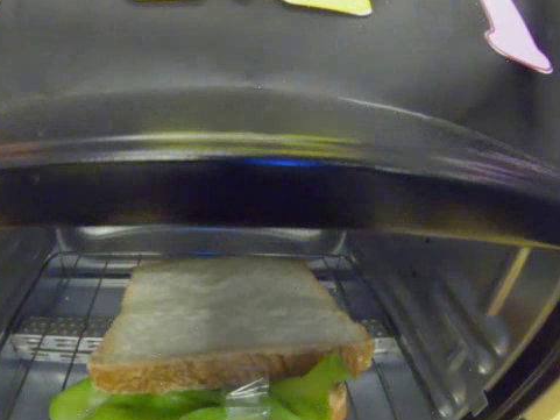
camera range to the spot at [415, 299]: 9 inches
more remote of the spot at [426, 276] and the spot at [174, 78]: The spot at [174, 78]
the spot at [408, 98] distance to camera: 22 inches
further back: the spot at [418, 271] or the spot at [48, 33]: The spot at [48, 33]
measured depth of the spot at [106, 82]: 18 inches
the spot at [48, 33] / the spot at [408, 98] distance: 21 inches
estimated 3D distance, the spot at [426, 276] to the spot at [106, 82]: 18 inches
